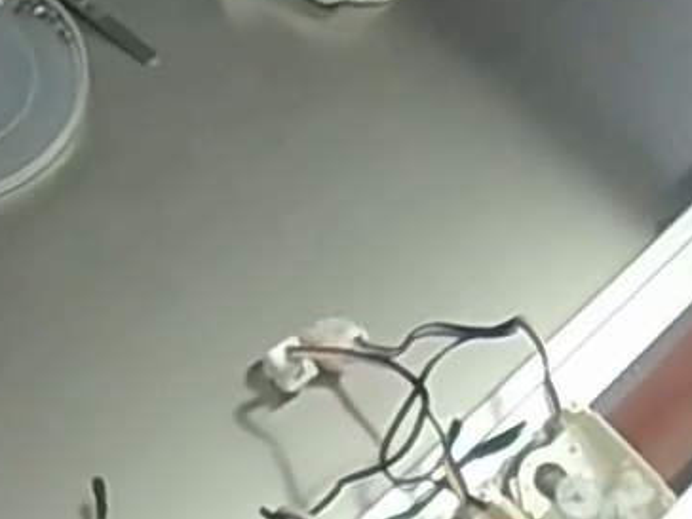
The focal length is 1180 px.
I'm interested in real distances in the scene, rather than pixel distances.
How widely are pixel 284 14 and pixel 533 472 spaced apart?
0.389m

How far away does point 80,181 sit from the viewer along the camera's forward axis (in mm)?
659

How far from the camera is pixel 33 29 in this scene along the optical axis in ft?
2.250

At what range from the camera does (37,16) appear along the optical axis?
0.692 metres

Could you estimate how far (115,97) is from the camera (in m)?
0.672

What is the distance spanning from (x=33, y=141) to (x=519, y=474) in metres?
0.353

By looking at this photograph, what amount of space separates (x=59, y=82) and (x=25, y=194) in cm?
7.1

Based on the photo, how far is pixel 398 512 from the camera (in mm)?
452

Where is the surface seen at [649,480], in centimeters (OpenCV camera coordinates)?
(11.0, 8.0, 43.7)

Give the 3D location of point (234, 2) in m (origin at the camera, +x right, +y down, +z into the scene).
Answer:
(-0.071, -0.163, 0.736)

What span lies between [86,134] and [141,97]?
0.127 feet

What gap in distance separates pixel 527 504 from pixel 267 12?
1.329 ft

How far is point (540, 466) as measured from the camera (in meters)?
0.437

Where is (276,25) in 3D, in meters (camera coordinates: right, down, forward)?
(-0.044, -0.148, 0.737)

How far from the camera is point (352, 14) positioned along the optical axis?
73.3cm

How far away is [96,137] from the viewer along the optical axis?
664 mm

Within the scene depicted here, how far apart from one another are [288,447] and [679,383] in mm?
221

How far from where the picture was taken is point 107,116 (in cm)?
66.8
